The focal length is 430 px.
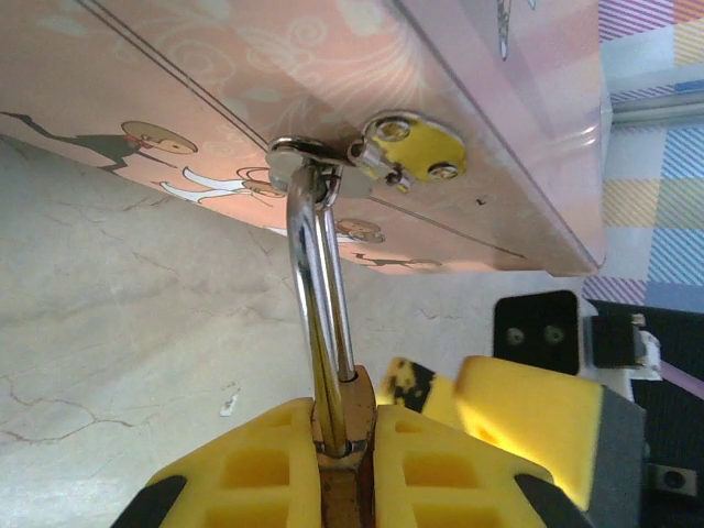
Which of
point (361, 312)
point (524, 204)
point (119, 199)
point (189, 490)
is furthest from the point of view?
point (361, 312)

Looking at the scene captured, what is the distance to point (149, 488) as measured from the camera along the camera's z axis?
2.36 inches

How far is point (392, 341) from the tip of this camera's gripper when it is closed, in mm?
157

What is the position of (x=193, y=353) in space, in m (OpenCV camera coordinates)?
(-0.053, 0.031, 0.150)

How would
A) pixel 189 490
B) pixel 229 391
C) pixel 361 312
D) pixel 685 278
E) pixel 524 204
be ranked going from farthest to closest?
pixel 685 278 > pixel 361 312 > pixel 229 391 > pixel 524 204 > pixel 189 490

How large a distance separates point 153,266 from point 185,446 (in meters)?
0.07

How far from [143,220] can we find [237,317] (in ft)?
0.16

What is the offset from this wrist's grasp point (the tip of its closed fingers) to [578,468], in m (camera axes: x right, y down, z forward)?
(0.053, 0.012, 0.007)

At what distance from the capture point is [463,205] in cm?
9.0

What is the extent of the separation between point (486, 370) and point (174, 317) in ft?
0.33

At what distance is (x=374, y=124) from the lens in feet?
0.20

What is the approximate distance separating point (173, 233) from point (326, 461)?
3.85 inches

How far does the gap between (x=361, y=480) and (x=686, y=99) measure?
2.846 feet

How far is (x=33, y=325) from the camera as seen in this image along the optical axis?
113mm

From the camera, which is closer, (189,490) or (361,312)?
(189,490)

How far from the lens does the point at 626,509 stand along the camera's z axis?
0.11 meters

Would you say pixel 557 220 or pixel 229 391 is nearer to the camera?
pixel 557 220

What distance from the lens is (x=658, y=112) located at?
0.70 meters

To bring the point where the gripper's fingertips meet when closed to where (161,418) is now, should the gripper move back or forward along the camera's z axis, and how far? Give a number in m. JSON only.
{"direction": "forward", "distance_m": 0.050}

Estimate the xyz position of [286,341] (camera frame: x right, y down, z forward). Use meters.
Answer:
(-0.025, 0.032, 0.184)

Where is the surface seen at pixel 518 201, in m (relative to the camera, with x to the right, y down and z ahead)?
(0.034, -0.013, 0.085)

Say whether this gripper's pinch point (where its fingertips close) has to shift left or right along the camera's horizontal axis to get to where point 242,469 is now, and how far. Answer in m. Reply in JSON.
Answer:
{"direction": "left", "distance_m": 0.018}

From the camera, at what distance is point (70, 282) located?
4.67 inches

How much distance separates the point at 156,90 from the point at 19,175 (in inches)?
2.75

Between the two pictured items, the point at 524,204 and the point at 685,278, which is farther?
the point at 685,278

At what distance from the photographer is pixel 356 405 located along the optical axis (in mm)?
77

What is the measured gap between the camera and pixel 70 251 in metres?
0.12
